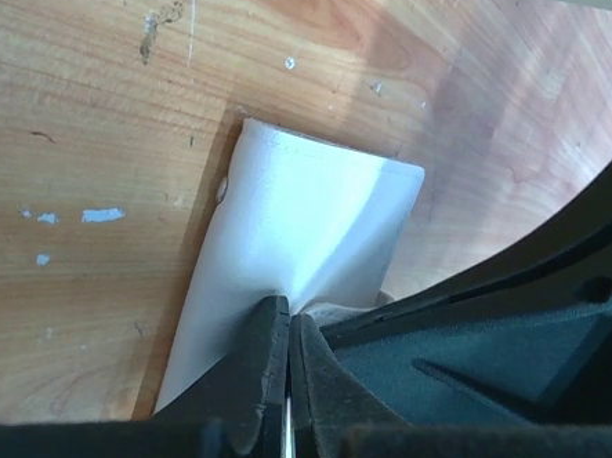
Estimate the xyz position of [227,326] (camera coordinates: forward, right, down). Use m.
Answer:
(0.139, -0.019, 0.023)

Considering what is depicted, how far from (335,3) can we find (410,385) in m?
0.096

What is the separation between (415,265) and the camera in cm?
23.5

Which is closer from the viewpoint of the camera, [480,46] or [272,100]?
[272,100]

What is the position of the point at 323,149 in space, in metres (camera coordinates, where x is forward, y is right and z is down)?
(0.142, 0.004, -0.019)

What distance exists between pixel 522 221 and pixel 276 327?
24.1 cm

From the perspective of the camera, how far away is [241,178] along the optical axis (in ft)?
0.426

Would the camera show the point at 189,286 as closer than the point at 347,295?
Yes

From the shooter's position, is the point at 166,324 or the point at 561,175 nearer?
the point at 166,324

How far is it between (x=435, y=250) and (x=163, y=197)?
152mm

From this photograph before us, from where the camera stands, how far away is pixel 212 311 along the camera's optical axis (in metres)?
0.135

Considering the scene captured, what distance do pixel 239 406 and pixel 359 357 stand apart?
0.070 metres

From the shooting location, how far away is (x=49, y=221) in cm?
10.1

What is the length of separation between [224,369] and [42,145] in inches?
1.88

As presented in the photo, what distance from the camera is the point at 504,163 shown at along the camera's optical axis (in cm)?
27.1

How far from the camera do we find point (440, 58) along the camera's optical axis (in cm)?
18.7

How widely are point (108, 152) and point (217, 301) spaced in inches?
1.74

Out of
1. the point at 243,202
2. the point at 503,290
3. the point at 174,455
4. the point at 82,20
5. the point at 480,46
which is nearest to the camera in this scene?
the point at 174,455

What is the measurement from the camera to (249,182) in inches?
5.14

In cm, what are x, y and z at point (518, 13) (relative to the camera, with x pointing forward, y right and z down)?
(22.1, 7.7, -7.9)

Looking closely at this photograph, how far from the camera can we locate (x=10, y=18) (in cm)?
8.5

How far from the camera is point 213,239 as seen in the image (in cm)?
13.1

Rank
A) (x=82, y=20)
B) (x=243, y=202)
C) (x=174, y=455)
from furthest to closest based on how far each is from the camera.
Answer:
(x=243, y=202), (x=82, y=20), (x=174, y=455)
